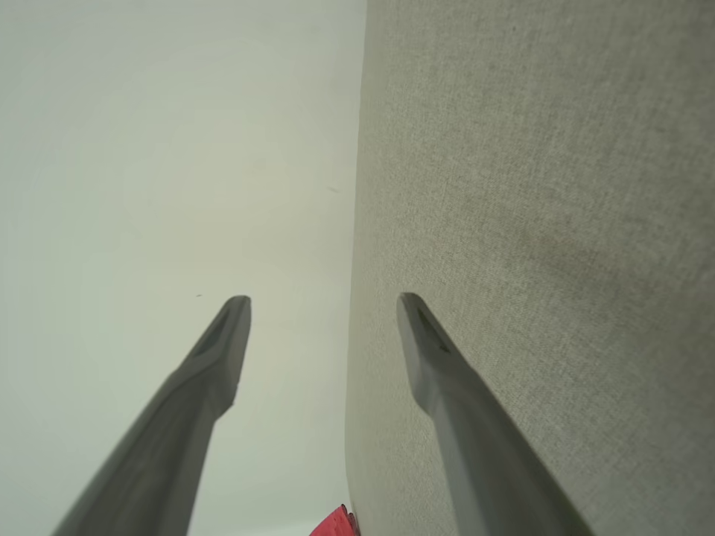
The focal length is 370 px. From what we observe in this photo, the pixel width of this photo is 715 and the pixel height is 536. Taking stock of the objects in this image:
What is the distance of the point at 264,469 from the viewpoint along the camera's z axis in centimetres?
89.2

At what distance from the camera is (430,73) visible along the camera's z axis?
0.21 meters

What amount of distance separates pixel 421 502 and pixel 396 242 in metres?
0.20

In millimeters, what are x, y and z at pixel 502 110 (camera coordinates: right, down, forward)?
(59, -64, 157)

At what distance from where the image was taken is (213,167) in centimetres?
57.4

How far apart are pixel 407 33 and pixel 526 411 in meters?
0.23

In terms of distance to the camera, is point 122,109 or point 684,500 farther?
point 122,109

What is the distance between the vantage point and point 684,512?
0.322ft

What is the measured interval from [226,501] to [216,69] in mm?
959

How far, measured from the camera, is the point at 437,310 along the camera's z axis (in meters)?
0.22

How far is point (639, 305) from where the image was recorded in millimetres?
109

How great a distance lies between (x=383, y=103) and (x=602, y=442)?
25.8 centimetres

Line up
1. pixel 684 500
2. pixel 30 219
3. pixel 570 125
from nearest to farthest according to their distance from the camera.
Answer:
pixel 684 500 → pixel 570 125 → pixel 30 219

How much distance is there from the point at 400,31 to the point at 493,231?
166 millimetres

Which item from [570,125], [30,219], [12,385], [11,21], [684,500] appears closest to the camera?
[684,500]

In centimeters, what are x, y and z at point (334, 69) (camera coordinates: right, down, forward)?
(-3.3, -28.3, 54.0)

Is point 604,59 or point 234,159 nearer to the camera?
point 604,59

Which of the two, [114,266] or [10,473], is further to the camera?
[10,473]

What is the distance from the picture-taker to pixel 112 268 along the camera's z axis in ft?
2.02

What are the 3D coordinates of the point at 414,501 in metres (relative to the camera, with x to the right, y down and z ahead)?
(0.046, 0.186, 0.277)

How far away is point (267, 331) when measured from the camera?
0.75 metres

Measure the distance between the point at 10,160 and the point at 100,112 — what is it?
15.4 cm

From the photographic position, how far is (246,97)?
0.54 metres
